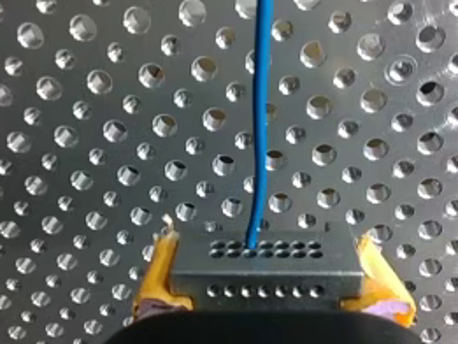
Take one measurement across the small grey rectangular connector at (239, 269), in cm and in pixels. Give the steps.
Actual size ~ 4.1 cm
Edge pixels: (170, 271), (360, 267)
Size in the image = sqrt((360 - 170)**2 + (271 - 267)**2) = 190 px
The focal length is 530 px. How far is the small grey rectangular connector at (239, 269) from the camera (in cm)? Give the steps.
Distance = focal length * actual size / size in the image = 530 * 4.1 / 190 = 11.4 cm
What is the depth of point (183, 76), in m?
0.195
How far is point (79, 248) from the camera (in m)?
0.237
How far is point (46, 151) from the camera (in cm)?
21.4
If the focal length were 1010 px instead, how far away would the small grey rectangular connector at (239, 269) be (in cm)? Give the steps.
Distance = focal length * actual size / size in the image = 1010 * 4.1 / 190 = 21.8 cm
